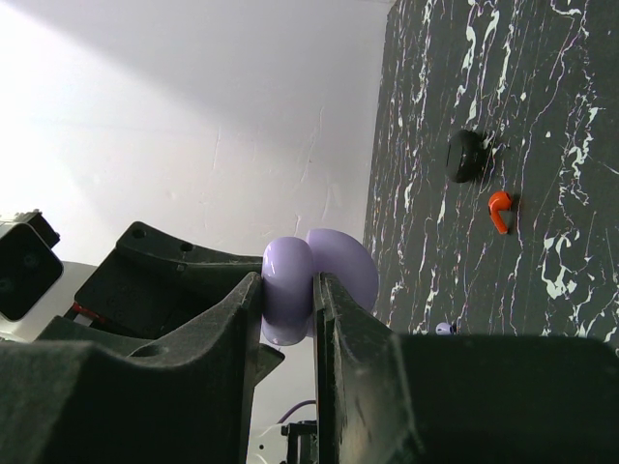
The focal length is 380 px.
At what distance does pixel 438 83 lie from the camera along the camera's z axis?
0.458 metres

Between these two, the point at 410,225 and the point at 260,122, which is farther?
the point at 260,122

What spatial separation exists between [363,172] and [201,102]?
36.2cm

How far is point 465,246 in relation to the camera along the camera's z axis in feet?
1.176

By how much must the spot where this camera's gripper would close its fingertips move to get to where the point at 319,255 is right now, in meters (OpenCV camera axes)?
(0.012, -0.009, 0.005)

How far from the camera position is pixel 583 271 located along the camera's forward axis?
21.6 cm

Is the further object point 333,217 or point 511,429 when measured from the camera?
point 333,217

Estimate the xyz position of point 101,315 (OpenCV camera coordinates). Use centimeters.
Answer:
(-11.6, 4.4, 21.0)

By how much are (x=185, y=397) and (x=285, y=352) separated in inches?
34.26

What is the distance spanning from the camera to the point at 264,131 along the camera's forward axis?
78.6cm

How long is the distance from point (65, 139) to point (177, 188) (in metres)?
0.236

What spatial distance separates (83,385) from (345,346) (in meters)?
0.049

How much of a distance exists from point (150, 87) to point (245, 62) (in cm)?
19.5

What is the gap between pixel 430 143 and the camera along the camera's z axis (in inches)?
18.36

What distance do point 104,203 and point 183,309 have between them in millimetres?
657

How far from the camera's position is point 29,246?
206mm

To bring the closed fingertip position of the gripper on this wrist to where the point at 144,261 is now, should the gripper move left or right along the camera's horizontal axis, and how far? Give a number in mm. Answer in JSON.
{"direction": "left", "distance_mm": 93}

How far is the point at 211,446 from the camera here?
6.9cm

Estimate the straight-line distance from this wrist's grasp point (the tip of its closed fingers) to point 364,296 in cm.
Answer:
3.3

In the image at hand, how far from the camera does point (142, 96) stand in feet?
2.474

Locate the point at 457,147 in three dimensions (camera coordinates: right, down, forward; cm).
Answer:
(13.6, -8.1, 34.8)

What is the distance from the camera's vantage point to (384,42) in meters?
0.770

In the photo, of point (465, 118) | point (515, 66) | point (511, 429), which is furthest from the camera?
point (465, 118)

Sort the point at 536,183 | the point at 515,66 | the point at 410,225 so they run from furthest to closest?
the point at 410,225 → the point at 515,66 → the point at 536,183

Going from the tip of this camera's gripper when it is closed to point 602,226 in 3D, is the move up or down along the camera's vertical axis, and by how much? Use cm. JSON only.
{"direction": "up", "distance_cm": 2.2}

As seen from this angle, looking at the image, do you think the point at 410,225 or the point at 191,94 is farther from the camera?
the point at 191,94

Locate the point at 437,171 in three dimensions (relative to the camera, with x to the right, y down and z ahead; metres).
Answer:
(0.147, -0.074, 0.439)
